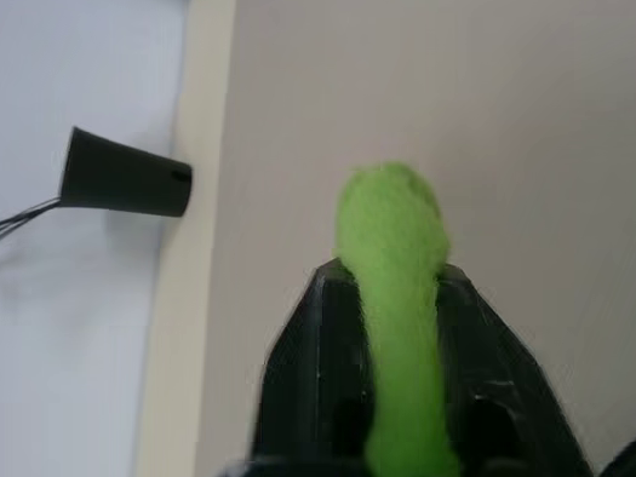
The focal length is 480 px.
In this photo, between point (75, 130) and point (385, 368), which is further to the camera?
point (75, 130)

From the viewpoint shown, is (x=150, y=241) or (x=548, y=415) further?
(x=150, y=241)

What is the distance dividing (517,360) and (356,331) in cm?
2.2

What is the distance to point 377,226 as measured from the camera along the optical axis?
0.265 feet

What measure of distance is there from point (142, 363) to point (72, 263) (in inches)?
5.45

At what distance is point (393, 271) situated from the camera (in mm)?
74

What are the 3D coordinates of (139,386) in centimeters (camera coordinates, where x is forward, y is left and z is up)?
(55.8, 20.3, -17.0)

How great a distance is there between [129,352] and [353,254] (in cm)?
54.3

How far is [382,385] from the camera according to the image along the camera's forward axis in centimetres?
6.4

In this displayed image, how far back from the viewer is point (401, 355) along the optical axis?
0.066m

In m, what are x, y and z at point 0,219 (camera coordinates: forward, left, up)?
(0.515, 0.333, 0.020)

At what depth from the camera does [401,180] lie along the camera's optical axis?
8.8 cm

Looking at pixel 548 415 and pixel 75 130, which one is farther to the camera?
pixel 75 130

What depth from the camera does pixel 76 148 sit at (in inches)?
16.42

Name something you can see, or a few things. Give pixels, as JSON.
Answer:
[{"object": "black cup", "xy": [124, 176]}]

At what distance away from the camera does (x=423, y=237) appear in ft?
0.262

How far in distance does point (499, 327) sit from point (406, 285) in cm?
1.5

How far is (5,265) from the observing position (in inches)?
20.07
